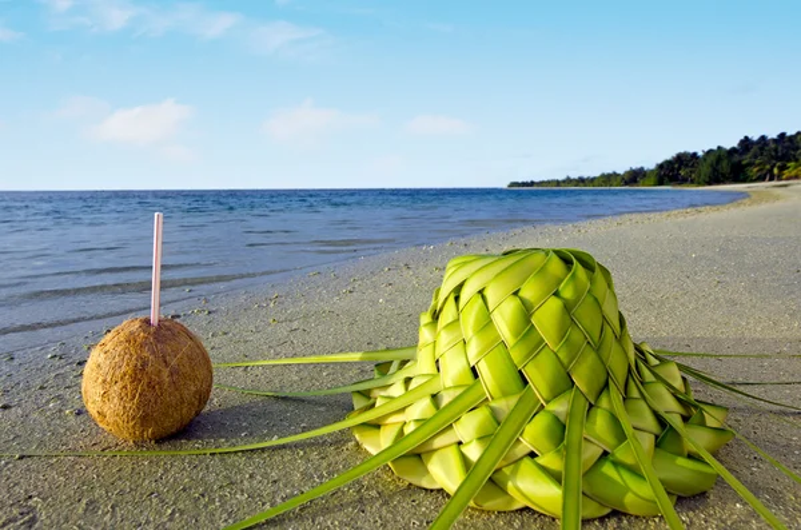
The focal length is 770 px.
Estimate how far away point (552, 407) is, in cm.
60.5
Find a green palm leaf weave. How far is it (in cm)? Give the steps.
Location: (566, 389)
Opposite edges: (419, 341), (716, 474)
Apparent size = sqrt((716 - 419)^2 + (474 - 341)^2) = 325 px
True size ≈ 26.2 cm
Distance = focal length * true size / apparent size = 770 * 26.2 / 325 = 62.1 cm
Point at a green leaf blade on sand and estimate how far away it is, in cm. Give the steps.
Location: (331, 359)
Opposite edges: (214, 365), (414, 351)
Apparent size = sqrt((414 - 214)^2 + (365 - 351)^2) = 200 px
True size ≈ 20.9 cm
Distance = focal length * true size / apparent size = 770 * 20.9 / 200 = 80.5 cm
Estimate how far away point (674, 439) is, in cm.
62.8
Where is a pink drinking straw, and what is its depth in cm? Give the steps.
Location: (156, 269)
Opposite edges: (155, 325), (159, 212)
Apparent size = sqrt((159 - 155)^2 + (325 - 212)^2) = 113 px
True size ≈ 10.6 cm
Distance = focal length * true size / apparent size = 770 * 10.6 / 113 = 72.2 cm
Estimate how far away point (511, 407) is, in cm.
60.6
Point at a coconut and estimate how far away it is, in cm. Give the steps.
Location: (147, 379)
Opposite edges: (87, 410), (204, 350)
Apparent size = sqrt((204 - 87)^2 + (410 - 350)^2) = 131 px
True size ≈ 12.4 cm
Distance = focal length * true size / apparent size = 770 * 12.4 / 131 = 72.9 cm
